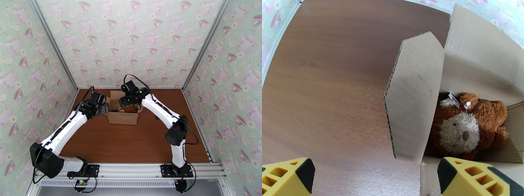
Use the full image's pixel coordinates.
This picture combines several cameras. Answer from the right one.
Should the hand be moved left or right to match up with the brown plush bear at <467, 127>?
Right.
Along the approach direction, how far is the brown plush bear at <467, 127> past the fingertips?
About 0.100 m.
